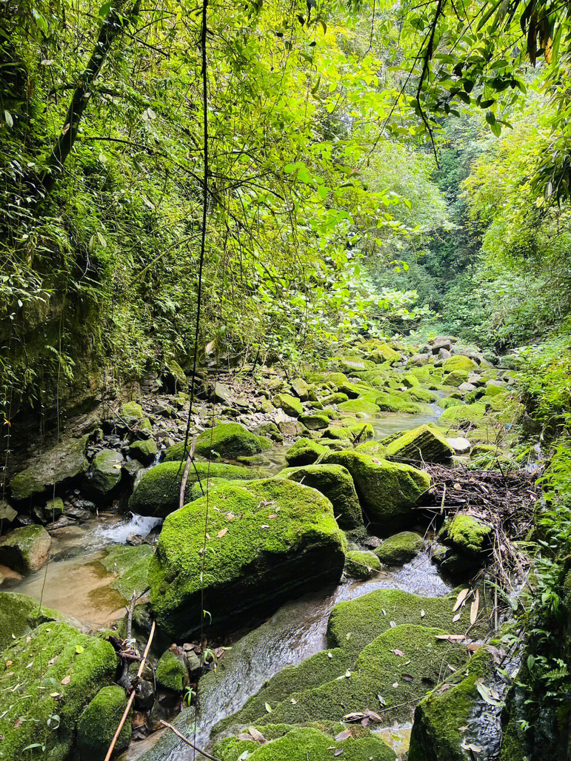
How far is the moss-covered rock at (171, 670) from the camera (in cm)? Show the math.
Opposite edges: (157, 663), (188, 680)
Physical span ≈ 26.9 cm
Span in the image = sqrt((188 - 157)^2 + (680 - 663)^2) = 35 px
Focal length ≈ 410 px
Depth = focal length * physical span / span in the image = 410 * 26.9 / 35 = 315.1 cm
